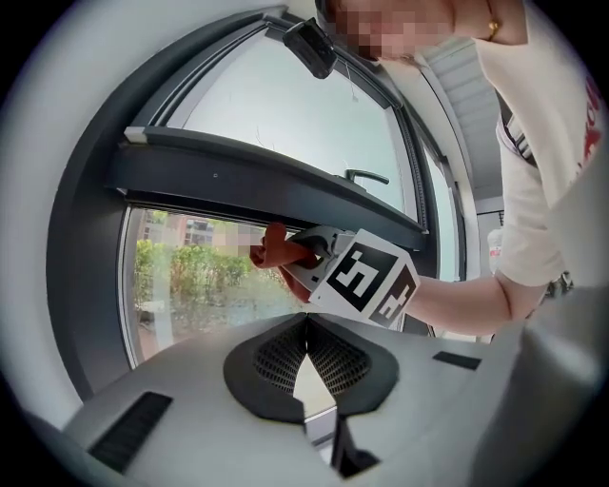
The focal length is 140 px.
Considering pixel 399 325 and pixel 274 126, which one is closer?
pixel 274 126

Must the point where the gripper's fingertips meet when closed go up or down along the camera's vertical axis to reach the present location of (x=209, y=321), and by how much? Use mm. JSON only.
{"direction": "down", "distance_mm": 99}

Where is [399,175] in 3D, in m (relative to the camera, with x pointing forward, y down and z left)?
(0.532, -0.312, -0.428)

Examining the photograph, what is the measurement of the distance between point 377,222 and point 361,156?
244 millimetres

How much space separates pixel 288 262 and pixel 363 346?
16.9 cm

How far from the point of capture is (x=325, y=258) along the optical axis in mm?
207

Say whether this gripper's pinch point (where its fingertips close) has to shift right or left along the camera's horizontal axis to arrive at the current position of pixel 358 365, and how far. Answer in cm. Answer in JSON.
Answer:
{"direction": "right", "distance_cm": 2.0}

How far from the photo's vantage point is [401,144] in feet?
1.766

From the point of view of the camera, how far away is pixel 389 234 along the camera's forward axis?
34.5cm

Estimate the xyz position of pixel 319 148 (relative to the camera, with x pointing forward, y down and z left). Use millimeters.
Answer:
(316, -240, -40)

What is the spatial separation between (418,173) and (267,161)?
26.17 inches

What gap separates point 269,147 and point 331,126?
0.227m

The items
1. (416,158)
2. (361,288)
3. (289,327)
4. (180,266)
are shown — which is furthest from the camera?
(416,158)

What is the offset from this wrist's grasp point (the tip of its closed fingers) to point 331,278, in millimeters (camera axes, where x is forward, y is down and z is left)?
(37, -18, -22)

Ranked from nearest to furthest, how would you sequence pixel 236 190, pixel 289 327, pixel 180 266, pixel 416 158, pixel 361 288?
1. pixel 289 327
2. pixel 361 288
3. pixel 236 190
4. pixel 180 266
5. pixel 416 158

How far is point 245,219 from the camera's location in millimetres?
243

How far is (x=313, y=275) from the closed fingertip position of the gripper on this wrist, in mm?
90

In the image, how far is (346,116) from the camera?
15.23 inches

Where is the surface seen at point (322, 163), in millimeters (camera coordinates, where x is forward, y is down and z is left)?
(317, -199, -46)

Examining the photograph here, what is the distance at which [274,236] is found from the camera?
20.3 centimetres

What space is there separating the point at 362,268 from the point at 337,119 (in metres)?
0.484

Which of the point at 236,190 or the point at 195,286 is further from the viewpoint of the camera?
the point at 195,286

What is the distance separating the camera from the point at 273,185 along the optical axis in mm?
196

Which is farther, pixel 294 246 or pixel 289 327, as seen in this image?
pixel 294 246

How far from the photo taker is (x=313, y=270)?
0.665 ft

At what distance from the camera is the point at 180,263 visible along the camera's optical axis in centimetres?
21.7

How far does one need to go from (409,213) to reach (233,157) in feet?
2.099
